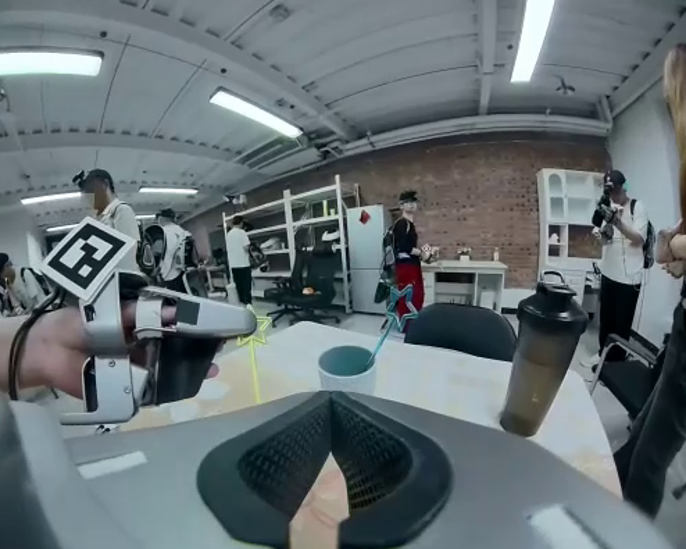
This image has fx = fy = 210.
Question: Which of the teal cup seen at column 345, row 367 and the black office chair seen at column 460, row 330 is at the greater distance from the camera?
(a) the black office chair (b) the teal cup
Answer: a

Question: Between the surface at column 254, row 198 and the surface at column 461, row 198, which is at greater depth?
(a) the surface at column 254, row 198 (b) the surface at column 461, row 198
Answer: a

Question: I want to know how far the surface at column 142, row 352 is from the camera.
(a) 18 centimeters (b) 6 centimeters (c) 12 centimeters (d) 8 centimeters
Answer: c

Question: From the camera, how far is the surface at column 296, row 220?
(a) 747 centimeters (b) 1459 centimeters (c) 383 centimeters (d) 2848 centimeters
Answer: c

